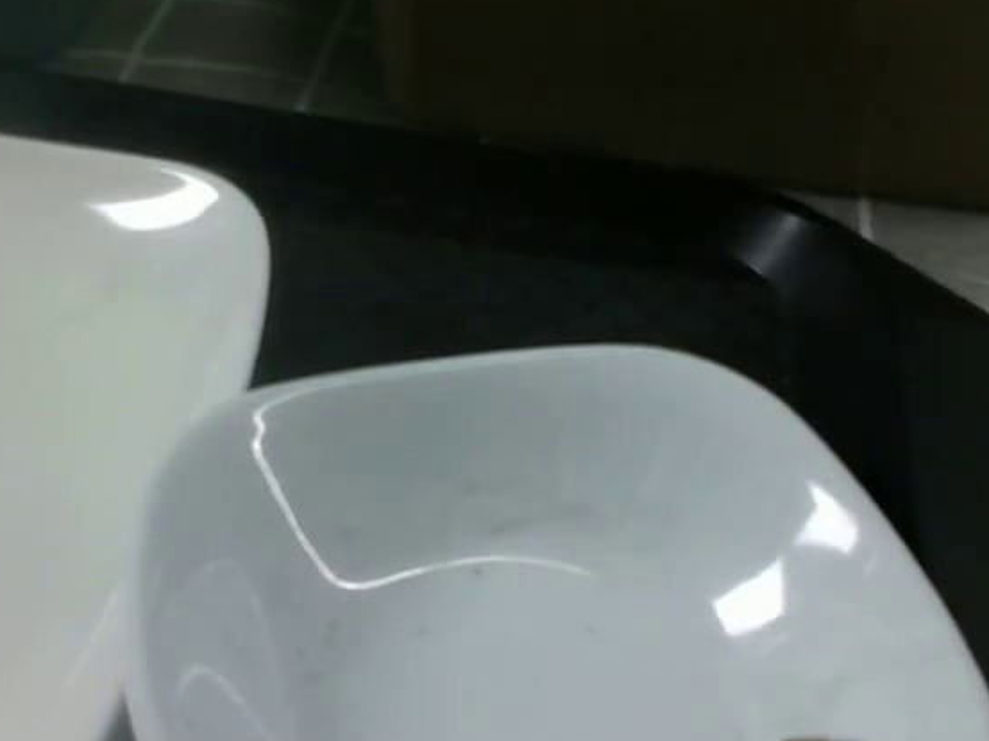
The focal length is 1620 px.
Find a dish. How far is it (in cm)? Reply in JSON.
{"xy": [523, 579], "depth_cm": 29.8}
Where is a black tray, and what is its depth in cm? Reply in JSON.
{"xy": [458, 247], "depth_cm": 38.2}
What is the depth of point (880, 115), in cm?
39.8
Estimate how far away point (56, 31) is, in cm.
43.2
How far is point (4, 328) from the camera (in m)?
0.334
